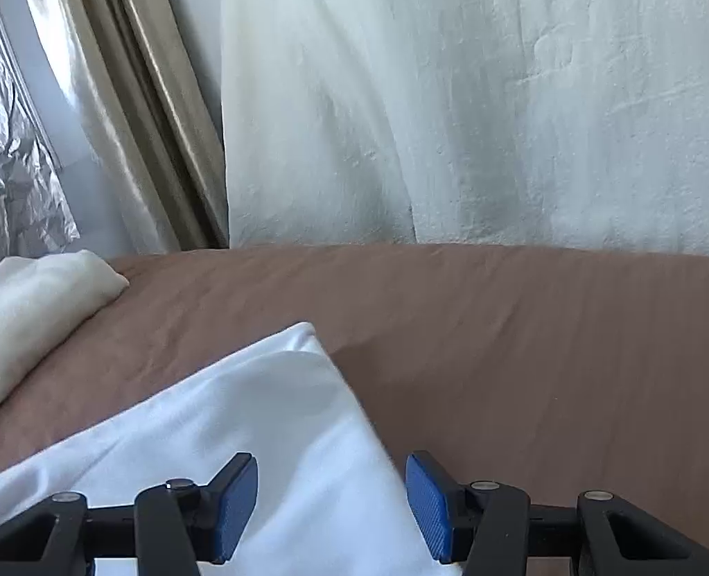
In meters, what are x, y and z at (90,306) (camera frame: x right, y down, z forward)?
(-0.312, 0.017, 0.553)

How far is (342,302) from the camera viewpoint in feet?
1.348

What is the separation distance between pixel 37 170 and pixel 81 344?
2.430 feet

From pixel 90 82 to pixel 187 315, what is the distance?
0.801m

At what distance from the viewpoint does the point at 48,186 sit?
3.366ft

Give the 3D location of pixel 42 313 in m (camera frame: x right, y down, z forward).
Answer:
(-0.343, 0.022, 0.493)

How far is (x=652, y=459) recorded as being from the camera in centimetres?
19.7

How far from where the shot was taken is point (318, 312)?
1.330ft

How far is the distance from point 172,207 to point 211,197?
121mm

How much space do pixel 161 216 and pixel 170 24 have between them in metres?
0.516

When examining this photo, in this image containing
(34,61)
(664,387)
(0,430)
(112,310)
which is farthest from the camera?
(34,61)

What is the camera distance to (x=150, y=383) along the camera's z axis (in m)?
0.376

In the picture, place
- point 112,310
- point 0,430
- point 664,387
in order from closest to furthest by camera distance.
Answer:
point 664,387, point 0,430, point 112,310

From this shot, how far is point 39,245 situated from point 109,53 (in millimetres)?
474

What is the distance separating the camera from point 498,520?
77 millimetres

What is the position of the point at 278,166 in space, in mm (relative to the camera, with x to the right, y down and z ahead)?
(-120, -199, 814)

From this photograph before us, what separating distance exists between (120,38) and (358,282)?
3.299 feet

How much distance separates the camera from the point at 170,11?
1.121 m

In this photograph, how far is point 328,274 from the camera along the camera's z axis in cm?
46.1

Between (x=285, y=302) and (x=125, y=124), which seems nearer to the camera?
(x=285, y=302)

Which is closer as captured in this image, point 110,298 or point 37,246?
point 110,298

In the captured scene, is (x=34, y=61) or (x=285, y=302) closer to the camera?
(x=285, y=302)

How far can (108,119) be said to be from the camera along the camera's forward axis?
3.296 feet
